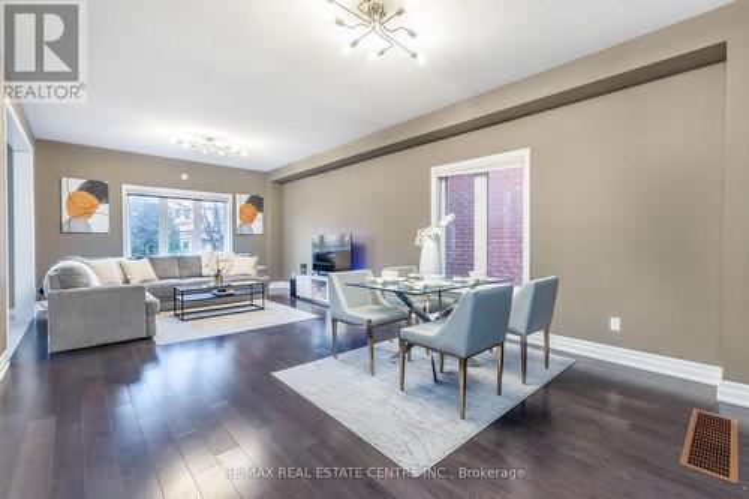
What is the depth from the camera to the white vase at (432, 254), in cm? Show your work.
Opposite edges: (428, 237), (428, 275)
Actual size across the line of sight: about 37.7 cm
Apparent size = 275 - 237 = 38 px
Focal length: about 340 px
Distance = focal length * actual size / apparent size = 340 * 37.7 / 38 = 337.3 cm
